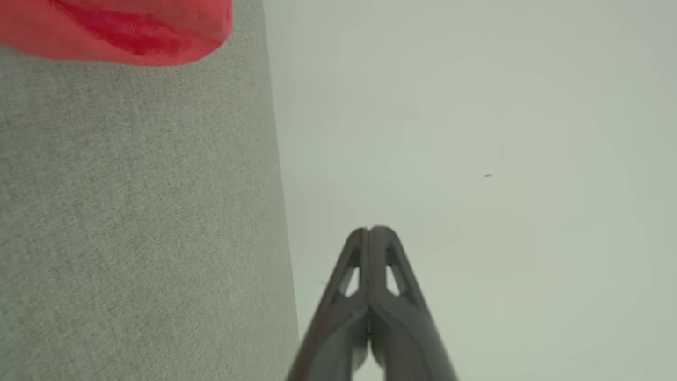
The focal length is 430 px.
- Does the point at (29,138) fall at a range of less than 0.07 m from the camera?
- no
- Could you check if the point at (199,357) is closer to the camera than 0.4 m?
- yes
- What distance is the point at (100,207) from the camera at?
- That's 0.202 m.
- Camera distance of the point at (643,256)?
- About 0.480 m from the camera.
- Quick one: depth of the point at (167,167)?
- 0.258 m or so.
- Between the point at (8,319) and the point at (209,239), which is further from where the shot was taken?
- The point at (209,239) sits farther back.
